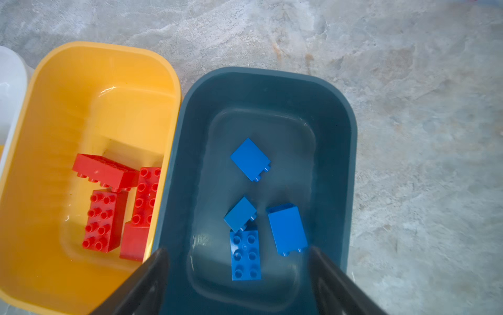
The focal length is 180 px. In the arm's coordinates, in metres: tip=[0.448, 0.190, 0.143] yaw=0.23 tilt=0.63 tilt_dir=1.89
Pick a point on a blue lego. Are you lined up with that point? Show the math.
Blue lego: pixel (249, 158)
Spot straight below the gripper: (243, 223)
Gap right in the picture ~ 0.006 m
Gap up in the picture ~ 0.066 m
Picture right, in the arm's axes = (cos(yaw), sin(yaw)) = (cos(0.23), sin(0.23)) = (0.974, 0.228)
Picture up, in the arm's axes = (-sin(yaw), cos(yaw)) = (-0.228, 0.974)
Move = gap right * picture right + gap up * picture up = 0.006 * (0.974, 0.228) + 0.066 * (-0.228, 0.974) = (-0.009, 0.066) m
New position = tip + move = (0.448, 0.190) + (-0.009, 0.066) = (0.439, 0.256) m
Length of the move = sqrt((-0.009)**2 + 0.066**2) = 0.067 m
Lined up (within 0.02 m)? 0.067 >= 0.02, so no
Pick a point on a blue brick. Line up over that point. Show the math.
Blue brick: pixel (245, 250)
Spot straight below the gripper: (243, 223)
Gap right in the picture ~ 0.002 m
Gap up in the picture ~ -0.028 m
Picture right, in the arm's axes = (cos(yaw), sin(yaw)) = (cos(0.23), sin(0.23)) = (0.974, 0.228)
Picture up, in the arm's axes = (-sin(yaw), cos(yaw)) = (-0.228, 0.974)
Move = gap right * picture right + gap up * picture up = 0.002 * (0.974, 0.228) + (-0.028) * (-0.228, 0.974) = (0.008, -0.027) m
New position = tip + move = (0.448, 0.190) + (0.008, -0.027) = (0.456, 0.163) m
Length of the move = sqrt(0.008**2 + (-0.027)**2) = 0.028 m
Lined up before the move (within 0.02 m)? 0.028 >= 0.02, so no
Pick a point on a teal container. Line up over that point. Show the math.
Teal container: pixel (289, 110)
Spot straight below the gripper: (243, 223)
Gap right in the picture ~ 0.056 m
Gap up in the picture ~ 0.121 m
Picture right, in the arm's axes = (cos(yaw), sin(yaw)) = (cos(0.23), sin(0.23)) = (0.974, 0.228)
Picture up, in the arm's axes = (-sin(yaw), cos(yaw)) = (-0.228, 0.974)
Move = gap right * picture right + gap up * picture up = 0.056 * (0.974, 0.228) + 0.121 * (-0.228, 0.974) = (0.027, 0.131) m
New position = tip + move = (0.448, 0.190) + (0.027, 0.131) = (0.475, 0.321) m
Length of the move = sqrt(0.027**2 + 0.131**2) = 0.134 m
Lined up before the move (within 0.02 m)? 0.134 >= 0.02, so no
